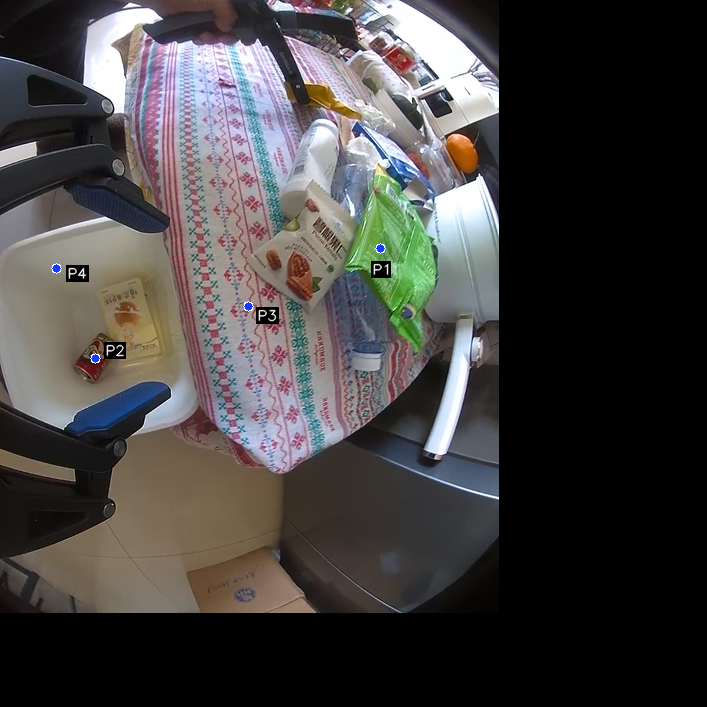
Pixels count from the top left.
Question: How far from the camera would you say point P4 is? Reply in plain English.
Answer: Roughly 25.9 centimeters from the viewpoint.

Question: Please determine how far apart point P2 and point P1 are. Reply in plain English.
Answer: Close to 43.3 centimeters.

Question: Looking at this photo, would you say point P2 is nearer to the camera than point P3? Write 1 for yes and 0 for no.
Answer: 0

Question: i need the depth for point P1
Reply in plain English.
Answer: About 16.4 centimeters.

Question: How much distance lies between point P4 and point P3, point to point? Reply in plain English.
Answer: Roughly 26.6 centimeters.

